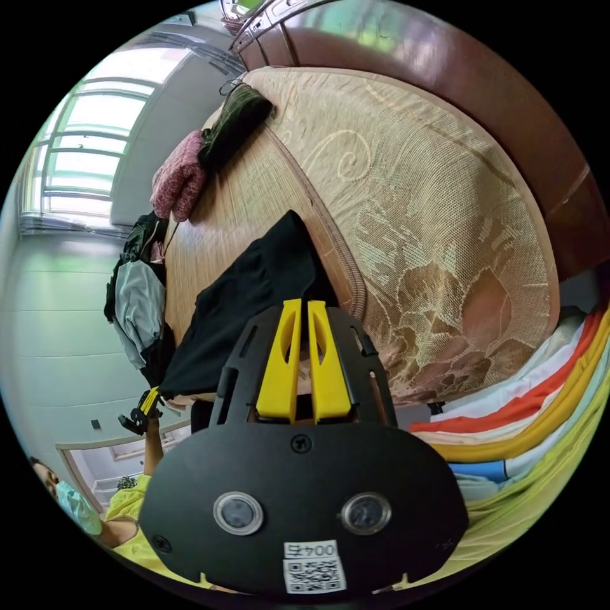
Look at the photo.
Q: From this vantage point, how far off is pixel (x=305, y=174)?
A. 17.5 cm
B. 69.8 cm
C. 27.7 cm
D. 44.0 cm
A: C
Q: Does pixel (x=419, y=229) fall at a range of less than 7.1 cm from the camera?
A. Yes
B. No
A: B
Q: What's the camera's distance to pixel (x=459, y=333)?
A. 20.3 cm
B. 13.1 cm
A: B
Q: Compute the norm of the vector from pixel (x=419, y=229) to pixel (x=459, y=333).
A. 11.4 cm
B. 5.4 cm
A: A
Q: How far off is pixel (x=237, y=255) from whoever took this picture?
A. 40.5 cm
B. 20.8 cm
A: A
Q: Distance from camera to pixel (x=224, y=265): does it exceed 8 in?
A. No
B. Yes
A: B
